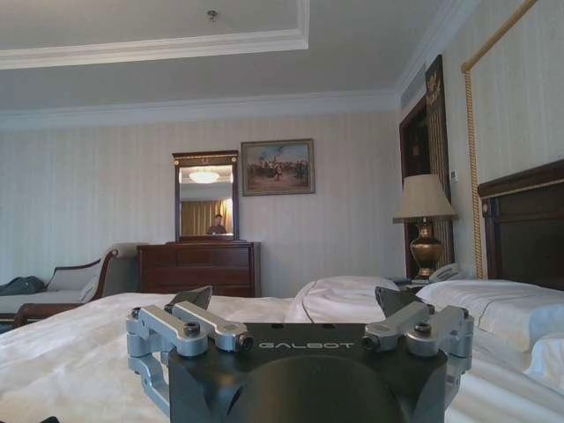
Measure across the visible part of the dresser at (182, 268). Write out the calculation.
Actual size ≈ 114.3 cm
Opposite edges: (139, 268), (259, 268)
Size in the image = 259 - 139 = 120 px
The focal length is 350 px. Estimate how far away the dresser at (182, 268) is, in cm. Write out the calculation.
Distance = focal length × actual size / size in the image = 350 × 114.3 / 120 = 333.4 cm
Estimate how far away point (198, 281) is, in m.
3.226
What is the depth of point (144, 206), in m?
3.762
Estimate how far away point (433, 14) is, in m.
2.399
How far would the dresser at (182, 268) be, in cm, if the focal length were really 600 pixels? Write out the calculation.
Distance = focal length × actual size / size in the image = 600 × 114.3 / 120 = 571.5 cm
